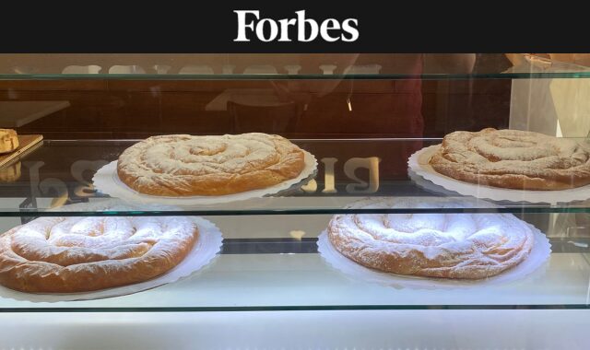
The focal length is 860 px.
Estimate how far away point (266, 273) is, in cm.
119.2
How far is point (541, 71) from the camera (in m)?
1.07
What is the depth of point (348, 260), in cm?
117.0
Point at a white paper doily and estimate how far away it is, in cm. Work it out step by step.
Location: (437, 283)
Edge pixels: (332, 266), (544, 268)
Size in the image = sqrt((544 - 332)^2 + (268 - 266)^2) = 212 px
Physical size ≈ 28.6 cm
Distance = focal length * physical size / size in the image = 860 * 28.6 / 212 = 116.0 cm
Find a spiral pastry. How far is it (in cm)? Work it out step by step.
Location: (430, 240)
Edge pixels: (327, 231), (532, 246)
Size in the image = sqrt((532 - 327)^2 + (246 - 231)^2) = 206 px
Physical size ≈ 27.9 cm
Distance = focal length * physical size / size in the image = 860 * 27.9 / 206 = 116.5 cm
